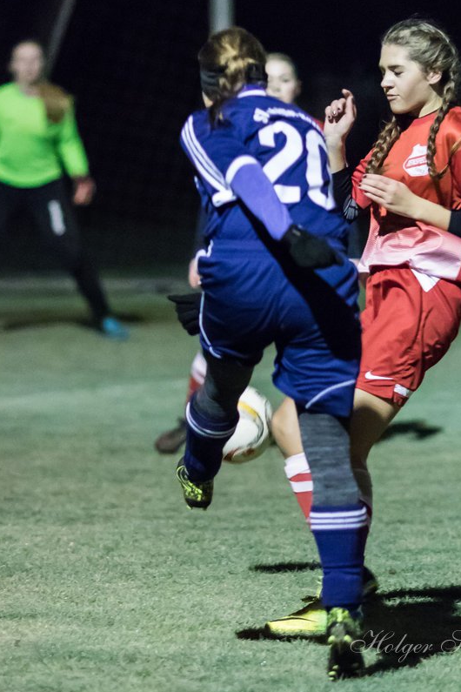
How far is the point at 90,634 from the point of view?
8.79 m

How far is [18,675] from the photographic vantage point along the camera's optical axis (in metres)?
8.03

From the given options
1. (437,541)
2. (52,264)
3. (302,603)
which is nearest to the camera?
(302,603)

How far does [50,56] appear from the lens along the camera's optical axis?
31131 mm

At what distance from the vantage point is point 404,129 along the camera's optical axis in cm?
949

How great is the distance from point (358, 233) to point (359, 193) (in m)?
33.1

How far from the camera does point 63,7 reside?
3088cm

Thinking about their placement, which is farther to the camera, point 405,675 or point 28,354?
point 28,354

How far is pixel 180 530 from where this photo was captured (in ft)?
37.7

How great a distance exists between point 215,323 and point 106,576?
6.96 ft

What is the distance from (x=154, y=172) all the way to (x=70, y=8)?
19.8 feet

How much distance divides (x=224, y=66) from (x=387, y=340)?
1278 millimetres

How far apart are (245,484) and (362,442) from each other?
455 cm

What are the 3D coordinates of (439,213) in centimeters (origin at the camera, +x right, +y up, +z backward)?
(58, 37, -862)

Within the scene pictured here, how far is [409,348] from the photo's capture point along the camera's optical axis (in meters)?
9.01

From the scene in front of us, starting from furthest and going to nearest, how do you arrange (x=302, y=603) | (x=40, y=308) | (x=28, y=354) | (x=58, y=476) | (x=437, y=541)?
1. (x=40, y=308)
2. (x=28, y=354)
3. (x=58, y=476)
4. (x=437, y=541)
5. (x=302, y=603)

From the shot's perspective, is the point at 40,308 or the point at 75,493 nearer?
the point at 75,493

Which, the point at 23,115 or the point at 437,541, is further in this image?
the point at 23,115

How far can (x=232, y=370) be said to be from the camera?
853 cm

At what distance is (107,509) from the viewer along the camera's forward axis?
12.3 meters

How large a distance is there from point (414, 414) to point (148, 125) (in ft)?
64.0

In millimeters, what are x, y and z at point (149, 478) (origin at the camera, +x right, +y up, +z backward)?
(-356, -580, -13560)

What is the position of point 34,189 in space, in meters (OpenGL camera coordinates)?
(-1.48, 1.18, -23.39)
